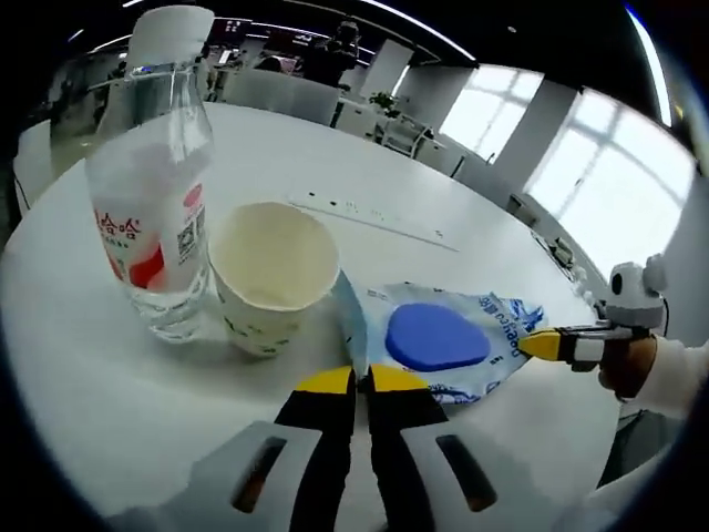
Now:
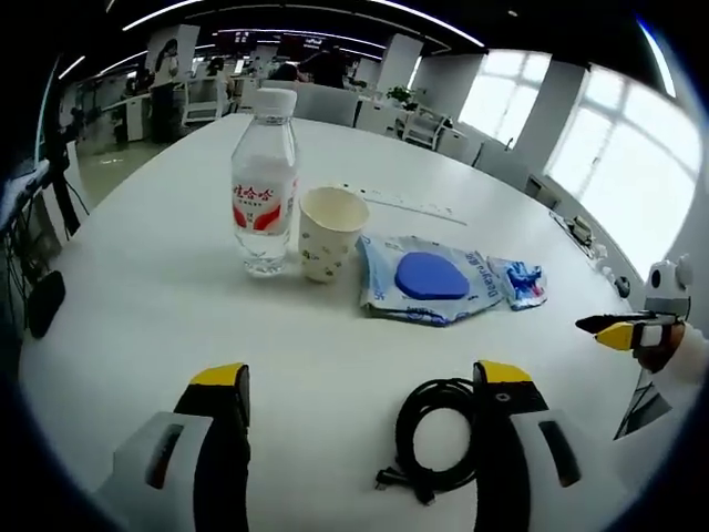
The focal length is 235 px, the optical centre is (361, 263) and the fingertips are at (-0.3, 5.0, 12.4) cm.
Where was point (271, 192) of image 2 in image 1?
[137, 223]
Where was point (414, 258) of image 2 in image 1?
[410, 313]
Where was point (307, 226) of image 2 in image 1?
[221, 287]
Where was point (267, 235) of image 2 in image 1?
[158, 293]
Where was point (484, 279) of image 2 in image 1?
[507, 333]
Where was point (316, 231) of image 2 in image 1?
[235, 301]
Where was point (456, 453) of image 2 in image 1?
out of view
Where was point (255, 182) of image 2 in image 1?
[111, 203]
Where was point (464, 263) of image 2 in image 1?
[478, 312]
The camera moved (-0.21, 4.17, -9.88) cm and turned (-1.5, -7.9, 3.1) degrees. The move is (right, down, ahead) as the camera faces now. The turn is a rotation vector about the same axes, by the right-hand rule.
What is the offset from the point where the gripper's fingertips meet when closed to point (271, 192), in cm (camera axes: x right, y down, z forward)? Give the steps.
Same point in image 1: (137, 223)
Lens distortion: too large to triangulate
Estimated depth ≈ 16.0 cm
Right of the camera ≈ -6.6 cm
Down from the camera ≈ -5.3 cm
Offset = (right, down, depth) - fingertips = (-6.6, -5.3, 16.0) - (-0.3, 5.0, 12.4) = (-6.3, -10.3, 3.6) cm
If I closed now, would that point be between the fingertips? no
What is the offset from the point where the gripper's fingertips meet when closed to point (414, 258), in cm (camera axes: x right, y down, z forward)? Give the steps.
Same point in image 1: (410, 313)
Lens distortion: small
With the camera's turn undone = (410, 313) rotated by (1.5, 7.9, -3.1) degrees = (447, 305)
Shift in y = 305 - 258 = 47 px
Pixels from centre = 305 - 263 = 42 px
Depth = (focal length × move down - pixels from centre × move ahead) / shift = (235 × 4.17 - 42 × (-9.88)) / 47 = (979.95 - (-414.96)) / 47 = 1394.91 / 47 = 29.7 cm
Right of the camera ≈ 6.9 cm
Down from the camera ≈ -0.6 cm
Offset = (right, down, depth) - fingertips = (6.9, -0.6, 29.7) - (-0.3, 5.0, 12.4) = (7.2, -5.6, 17.3) cm
If I closed now, would that point be between the fingertips? no
